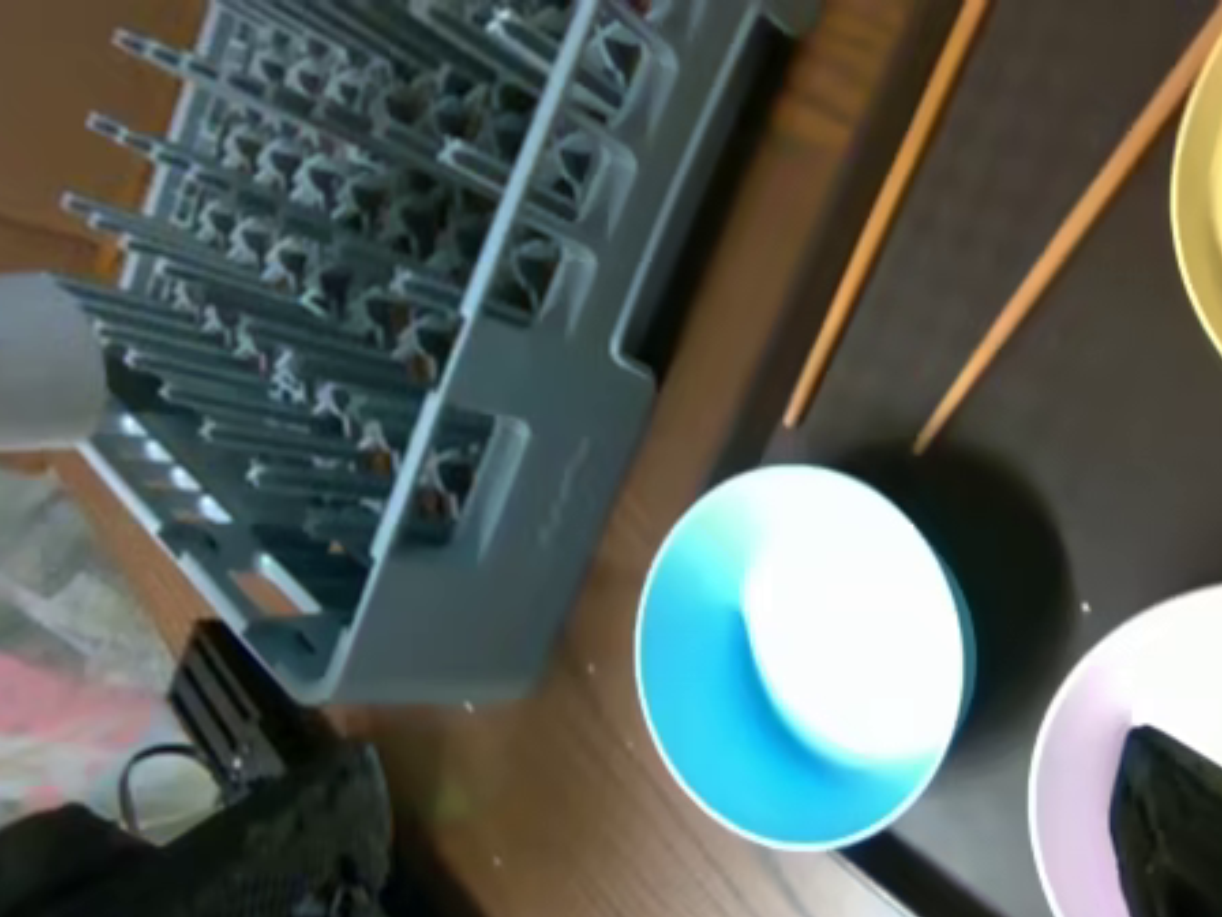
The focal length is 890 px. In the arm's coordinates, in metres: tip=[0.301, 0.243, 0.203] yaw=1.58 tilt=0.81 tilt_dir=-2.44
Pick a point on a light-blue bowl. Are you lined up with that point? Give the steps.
Light-blue bowl: at (803, 623)
Where the gripper would land if lowered vertically: (1086, 710)
Error right in the image ~ -0.106 m
Error up in the image ~ 0.023 m
Image right, in the arm's axes = (cos(yaw), sin(yaw)) = (cos(1.58), sin(1.58)) = (-0.009, 1.000)
Image up, in the arm's axes = (-sin(yaw), cos(yaw)) = (-1.000, -0.009)
Move = error right * image right + error up * image up = -0.106 * (-0.009, 1.000) + 0.023 * (-1.000, -0.009) = (-0.022, -0.106) m
New position = tip + move = (0.301, 0.243) + (-0.022, -0.106) = (0.279, 0.137) m
Distance to move = sqrt((-0.022)**2 + (-0.106)**2) = 0.108 m
Lined up (within 0.02 m)? 0.108 >= 0.02, so no
